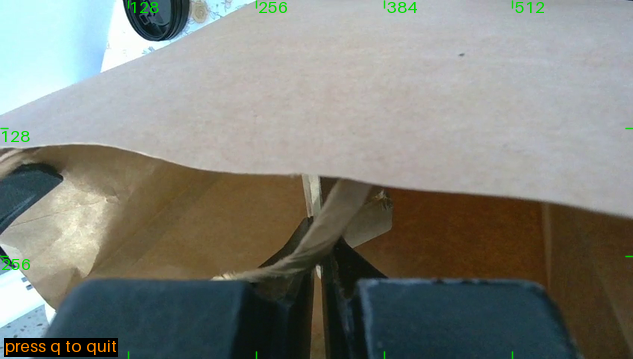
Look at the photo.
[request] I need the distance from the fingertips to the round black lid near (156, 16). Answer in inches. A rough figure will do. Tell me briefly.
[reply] 17 in from the fingertips.
